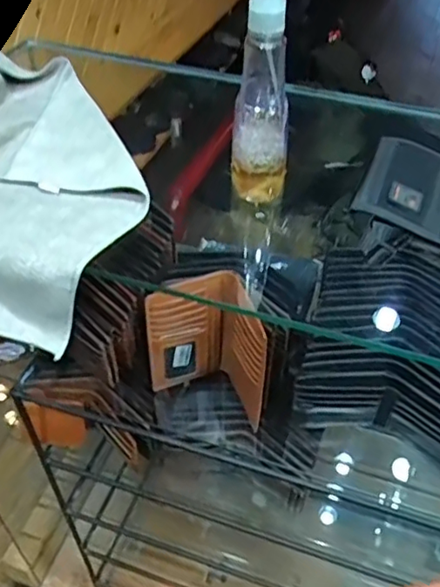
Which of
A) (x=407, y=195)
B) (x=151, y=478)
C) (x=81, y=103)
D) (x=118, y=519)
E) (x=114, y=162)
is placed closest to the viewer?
(x=407, y=195)

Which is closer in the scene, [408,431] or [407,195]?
[407,195]

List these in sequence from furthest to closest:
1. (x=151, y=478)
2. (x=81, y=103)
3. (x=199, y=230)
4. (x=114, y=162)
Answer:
1. (x=199, y=230)
2. (x=151, y=478)
3. (x=81, y=103)
4. (x=114, y=162)

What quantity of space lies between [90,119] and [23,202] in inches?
5.83

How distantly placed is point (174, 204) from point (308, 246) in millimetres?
1378

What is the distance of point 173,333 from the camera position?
2.264 feet

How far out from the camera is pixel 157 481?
0.90m

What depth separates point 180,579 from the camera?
1130 millimetres

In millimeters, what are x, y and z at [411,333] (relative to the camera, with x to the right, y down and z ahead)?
(235, 49, 709)

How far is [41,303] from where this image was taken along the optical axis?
1.821 feet

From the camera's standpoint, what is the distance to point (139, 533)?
1.03 metres

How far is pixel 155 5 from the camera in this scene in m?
2.05

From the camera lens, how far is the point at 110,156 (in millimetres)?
597

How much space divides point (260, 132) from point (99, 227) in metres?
0.18

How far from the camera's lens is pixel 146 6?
79.44 inches

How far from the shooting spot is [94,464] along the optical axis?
35.61 inches

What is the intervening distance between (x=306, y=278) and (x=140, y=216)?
0.39 metres

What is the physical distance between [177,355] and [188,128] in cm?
155.9

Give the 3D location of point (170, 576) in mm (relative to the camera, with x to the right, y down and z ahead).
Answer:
(-95, 542, 1132)

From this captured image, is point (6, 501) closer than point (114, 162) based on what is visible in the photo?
No

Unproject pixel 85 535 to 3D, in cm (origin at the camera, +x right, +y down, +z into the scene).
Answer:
(-25.8, 46.5, 113.9)

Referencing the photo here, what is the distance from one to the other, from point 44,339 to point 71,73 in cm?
34.0

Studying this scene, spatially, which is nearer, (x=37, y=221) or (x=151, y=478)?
(x=37, y=221)
